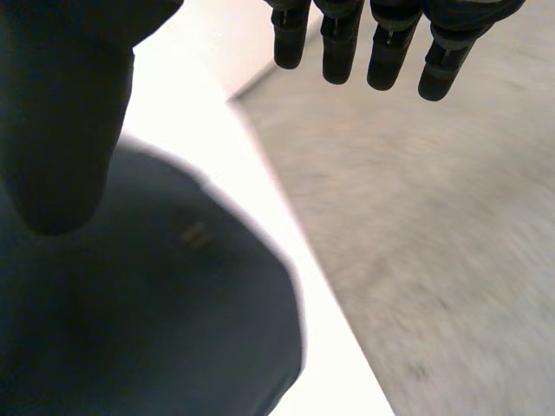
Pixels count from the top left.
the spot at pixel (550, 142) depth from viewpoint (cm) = 56.8
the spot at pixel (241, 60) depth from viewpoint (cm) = 86.3
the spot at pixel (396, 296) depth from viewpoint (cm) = 62.3
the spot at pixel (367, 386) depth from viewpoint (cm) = 54.5
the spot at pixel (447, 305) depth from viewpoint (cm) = 58.0
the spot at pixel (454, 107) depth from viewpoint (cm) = 66.1
